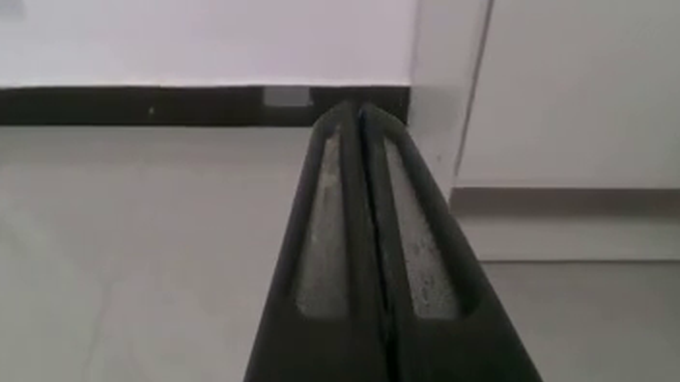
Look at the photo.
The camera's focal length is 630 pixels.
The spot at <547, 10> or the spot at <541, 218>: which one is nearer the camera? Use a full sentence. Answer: Measured from the camera, the closer of the spot at <547, 10> and the spot at <541, 218> is the spot at <547, 10>.
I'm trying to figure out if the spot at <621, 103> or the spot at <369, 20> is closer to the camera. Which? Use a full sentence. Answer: Comparing how far the spot at <621, 103> and the spot at <369, 20> are from the camera, the nearer is the spot at <621, 103>.
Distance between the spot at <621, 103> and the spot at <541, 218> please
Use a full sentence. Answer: The segment joining the spot at <621, 103> and the spot at <541, 218> has a length of 20.9 cm.
